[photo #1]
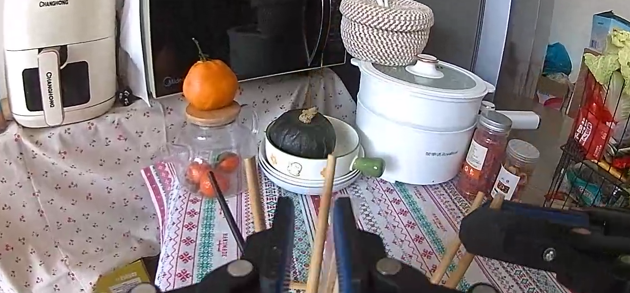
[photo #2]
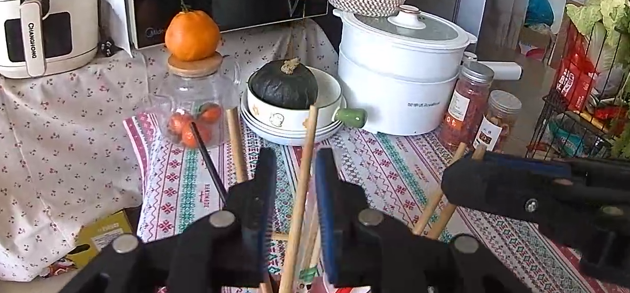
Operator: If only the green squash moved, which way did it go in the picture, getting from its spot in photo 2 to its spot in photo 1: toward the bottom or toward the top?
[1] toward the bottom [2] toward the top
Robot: 1
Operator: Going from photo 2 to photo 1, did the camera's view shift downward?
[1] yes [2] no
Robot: 2
